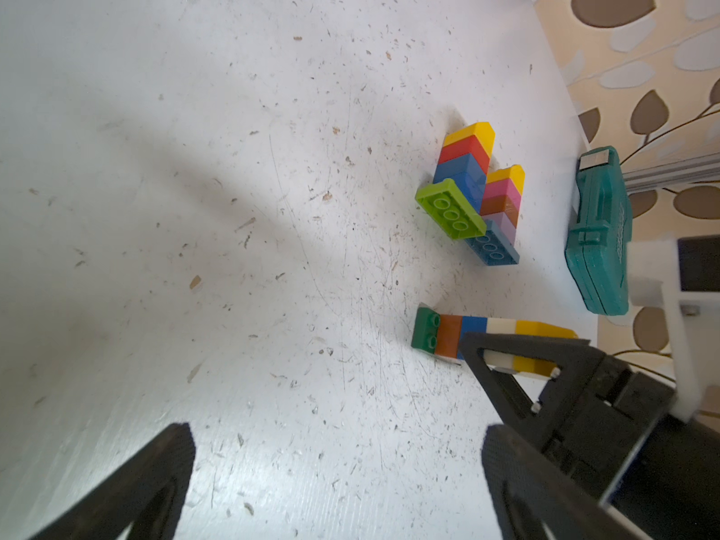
Q: Can you measure the spot at (20, 262) to the blue column at (502, 201) (mm)?
A: 335
Q: depth check: the blue column at (502, 201) beyond the lime column at (464, 163)? (yes/no)
A: Yes
Q: How far back from the lens is the spot at (371, 339) (mm)?
A: 213
Q: Between the lime column at (464, 163) and the spot at (152, 509), how far is it (mm)?
A: 273
Q: Is the gap between the camera and the spot at (20, 262) smaller than 40 mm? (yes/no)
A: No
Q: At what distance from the camera does the spot at (2, 46) appear (mm)?
A: 96
Q: How far does the camera sit from the spot at (294, 222) (mm)?
A: 174
Q: The spot at (152, 509) — depth (mm)?
A: 77
